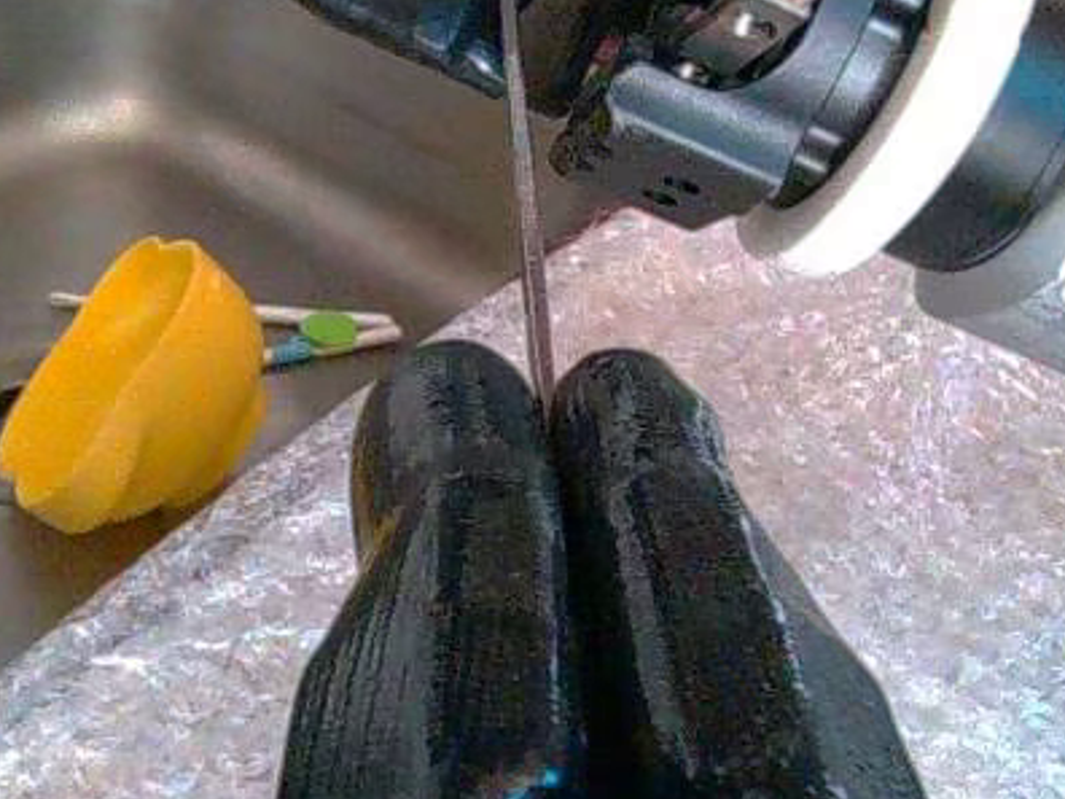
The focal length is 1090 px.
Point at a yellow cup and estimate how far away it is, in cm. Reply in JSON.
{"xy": [133, 418], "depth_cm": 37.1}
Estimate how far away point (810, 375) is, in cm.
26.9
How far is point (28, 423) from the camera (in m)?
0.377
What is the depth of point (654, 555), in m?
0.068
